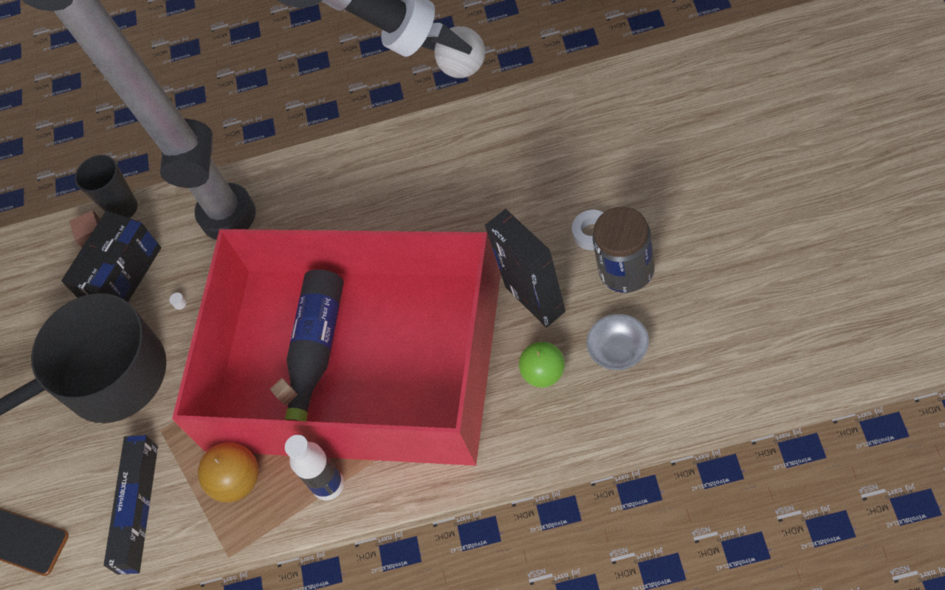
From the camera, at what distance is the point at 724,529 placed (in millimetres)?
2477

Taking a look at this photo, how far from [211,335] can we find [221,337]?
34 mm

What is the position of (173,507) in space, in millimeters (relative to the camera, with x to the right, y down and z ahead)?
(-422, 300, 1754)

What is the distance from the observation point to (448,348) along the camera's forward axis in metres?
1.791

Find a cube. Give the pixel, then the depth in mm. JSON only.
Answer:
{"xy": [283, 391], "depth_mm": 1731}

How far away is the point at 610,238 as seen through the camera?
169.9 cm

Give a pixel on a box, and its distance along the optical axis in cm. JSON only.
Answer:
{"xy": [526, 267], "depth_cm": 164.1}

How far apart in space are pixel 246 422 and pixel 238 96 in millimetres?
1761

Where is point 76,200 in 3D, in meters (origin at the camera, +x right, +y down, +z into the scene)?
(-1.013, -0.241, 3.184)

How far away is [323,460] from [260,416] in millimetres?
195

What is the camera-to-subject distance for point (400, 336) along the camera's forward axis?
181.5 cm

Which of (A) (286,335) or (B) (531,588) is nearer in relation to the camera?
(A) (286,335)

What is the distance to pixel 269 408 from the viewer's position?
179.7cm

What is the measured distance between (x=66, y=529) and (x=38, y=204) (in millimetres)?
1632

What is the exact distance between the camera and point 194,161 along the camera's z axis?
5.858ft

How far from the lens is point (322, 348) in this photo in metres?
1.776

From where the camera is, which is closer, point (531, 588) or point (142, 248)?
point (142, 248)

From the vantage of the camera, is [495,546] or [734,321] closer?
[734,321]

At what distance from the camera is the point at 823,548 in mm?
2425
